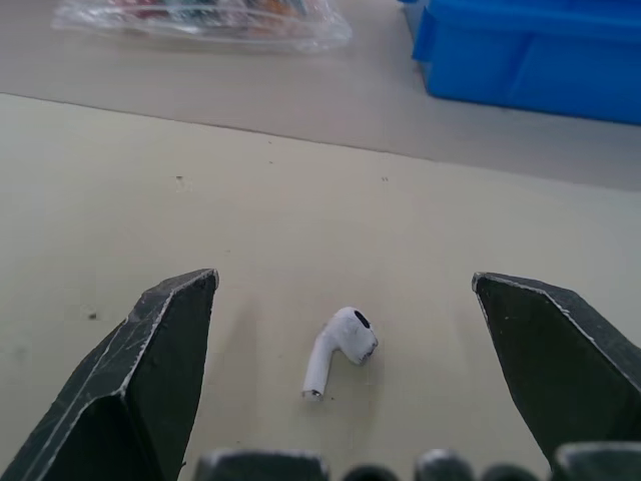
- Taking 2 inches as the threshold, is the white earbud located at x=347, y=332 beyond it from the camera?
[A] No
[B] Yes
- B
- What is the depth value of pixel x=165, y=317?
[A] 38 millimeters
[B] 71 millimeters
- B
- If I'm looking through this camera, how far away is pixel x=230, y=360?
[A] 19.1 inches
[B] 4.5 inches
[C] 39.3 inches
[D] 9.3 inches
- B
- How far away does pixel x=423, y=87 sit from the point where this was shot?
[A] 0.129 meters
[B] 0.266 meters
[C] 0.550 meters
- B
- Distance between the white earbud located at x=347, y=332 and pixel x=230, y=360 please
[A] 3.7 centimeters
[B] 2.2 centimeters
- A
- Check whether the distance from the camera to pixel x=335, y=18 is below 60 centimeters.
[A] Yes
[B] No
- A
